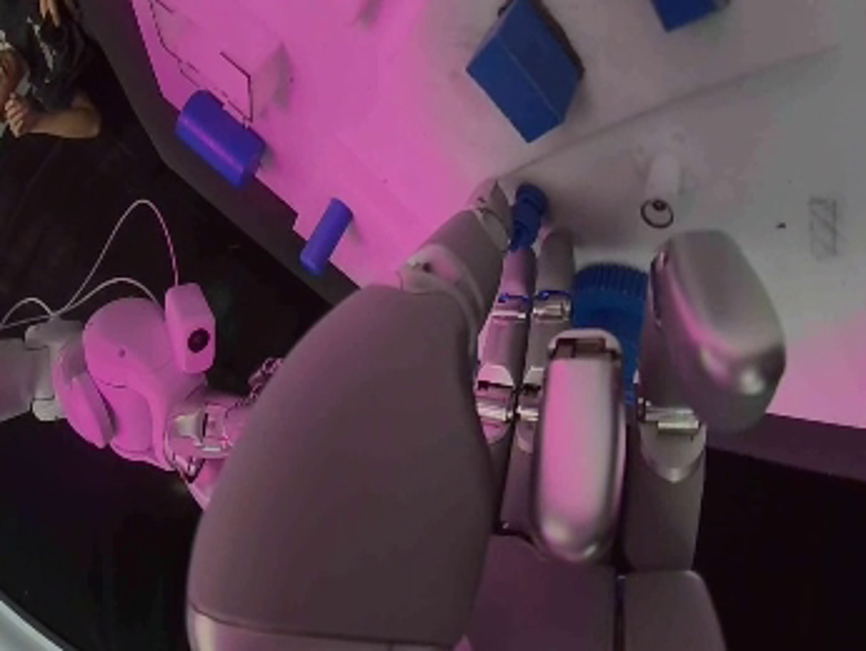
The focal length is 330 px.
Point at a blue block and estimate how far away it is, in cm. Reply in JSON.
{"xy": [521, 66], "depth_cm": 5.9}
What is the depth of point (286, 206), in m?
0.28
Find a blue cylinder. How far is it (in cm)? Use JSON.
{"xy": [203, 123], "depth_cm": 17.6}
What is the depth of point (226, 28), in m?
0.11
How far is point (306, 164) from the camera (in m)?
0.20
